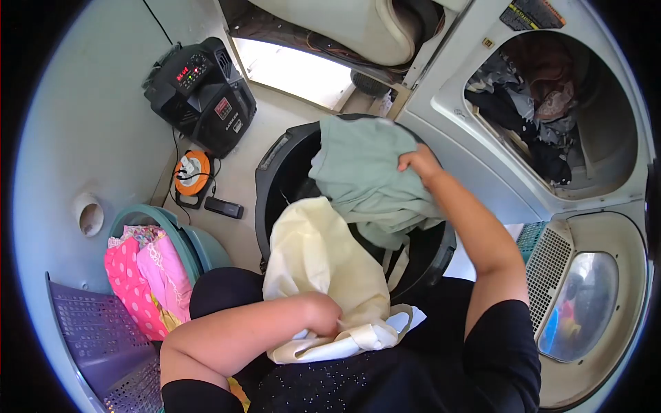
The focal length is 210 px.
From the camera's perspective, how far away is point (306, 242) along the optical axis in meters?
0.369

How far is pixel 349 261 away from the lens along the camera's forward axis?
502 mm

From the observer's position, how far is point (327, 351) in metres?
0.243

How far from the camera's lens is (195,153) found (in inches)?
26.85

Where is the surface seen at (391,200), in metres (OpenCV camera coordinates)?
(0.109, -0.023, 0.438)

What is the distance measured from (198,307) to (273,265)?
0.171 metres

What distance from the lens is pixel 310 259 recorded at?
14.69 inches

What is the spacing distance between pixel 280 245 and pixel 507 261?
1.270ft

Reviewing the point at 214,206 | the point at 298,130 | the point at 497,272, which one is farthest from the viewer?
the point at 214,206

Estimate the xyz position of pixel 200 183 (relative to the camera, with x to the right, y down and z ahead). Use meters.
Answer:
(-0.534, -0.106, 0.681)

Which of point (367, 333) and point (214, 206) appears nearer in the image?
point (367, 333)

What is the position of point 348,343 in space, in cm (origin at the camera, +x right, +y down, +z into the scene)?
(1.3, 18.9, 26.1)

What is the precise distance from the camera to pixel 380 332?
0.275 m

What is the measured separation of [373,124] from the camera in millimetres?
433

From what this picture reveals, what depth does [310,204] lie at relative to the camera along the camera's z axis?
37.7cm

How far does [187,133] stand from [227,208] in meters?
0.308

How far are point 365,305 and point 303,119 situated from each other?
69.9cm

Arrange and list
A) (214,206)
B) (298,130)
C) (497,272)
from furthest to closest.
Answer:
(214,206)
(298,130)
(497,272)

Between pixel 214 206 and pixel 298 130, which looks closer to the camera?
pixel 298 130

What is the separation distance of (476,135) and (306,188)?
0.600m

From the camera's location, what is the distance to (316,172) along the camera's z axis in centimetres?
45.4

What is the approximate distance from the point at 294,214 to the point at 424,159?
27.1 centimetres
